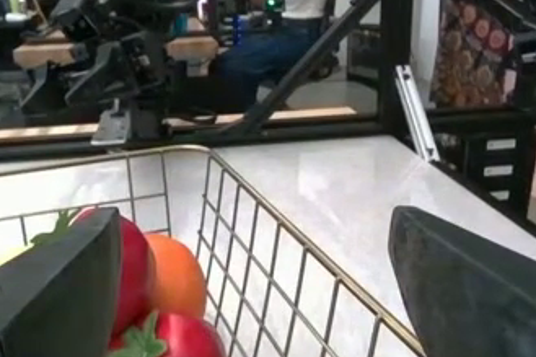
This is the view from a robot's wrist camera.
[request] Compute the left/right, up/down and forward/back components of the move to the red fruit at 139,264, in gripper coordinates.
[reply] Left by 1.9 in; down by 4.1 in; forward by 5.9 in
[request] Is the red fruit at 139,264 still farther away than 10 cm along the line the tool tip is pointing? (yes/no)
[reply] Yes
